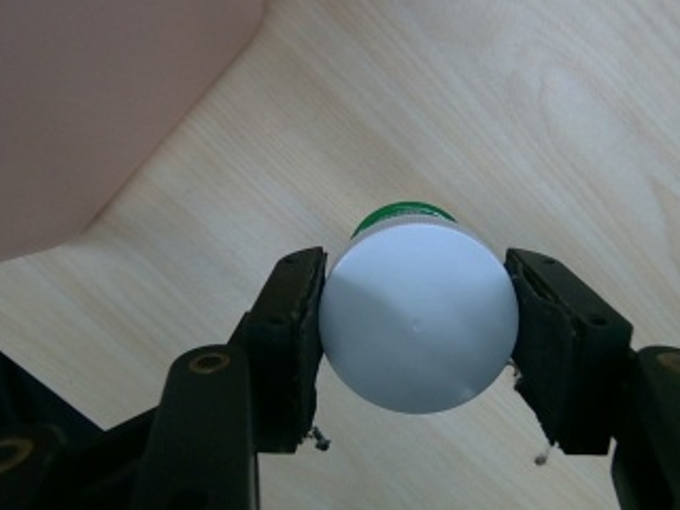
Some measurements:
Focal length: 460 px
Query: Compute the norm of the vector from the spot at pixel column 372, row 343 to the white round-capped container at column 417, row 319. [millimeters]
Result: approx 9 mm
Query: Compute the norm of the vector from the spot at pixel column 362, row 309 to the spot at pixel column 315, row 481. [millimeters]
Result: approx 175 mm
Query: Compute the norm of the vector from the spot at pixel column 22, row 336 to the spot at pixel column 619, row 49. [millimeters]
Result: approx 291 mm
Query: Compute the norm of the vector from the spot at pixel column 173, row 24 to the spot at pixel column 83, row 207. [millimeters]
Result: approx 84 mm
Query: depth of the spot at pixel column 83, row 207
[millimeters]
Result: That's 183 mm.
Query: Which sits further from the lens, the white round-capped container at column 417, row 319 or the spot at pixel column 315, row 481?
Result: The spot at pixel column 315, row 481 is further away.
